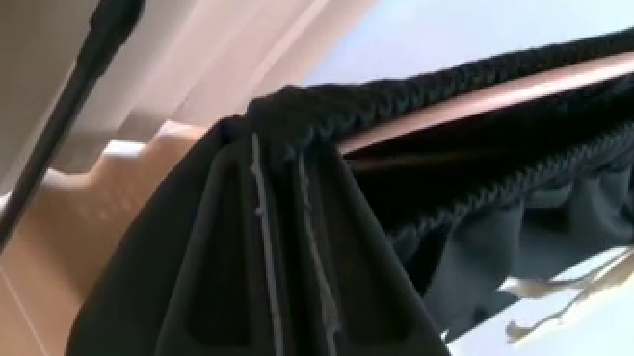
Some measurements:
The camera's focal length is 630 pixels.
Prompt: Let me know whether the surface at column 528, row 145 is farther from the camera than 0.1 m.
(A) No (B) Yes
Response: (B)

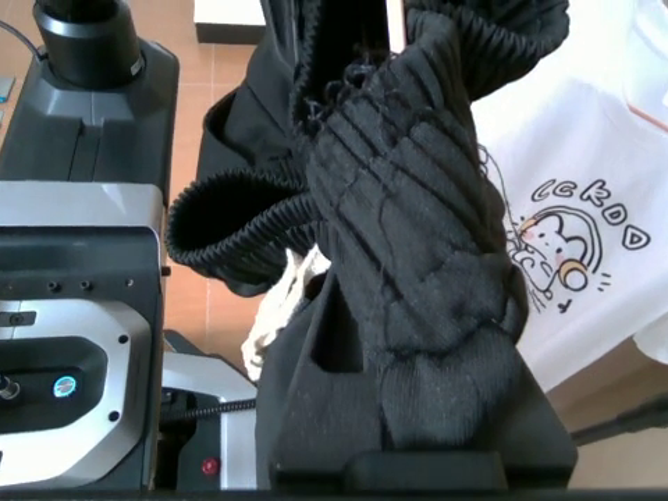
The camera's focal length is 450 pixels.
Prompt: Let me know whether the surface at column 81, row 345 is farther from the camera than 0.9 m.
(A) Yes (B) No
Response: (B)

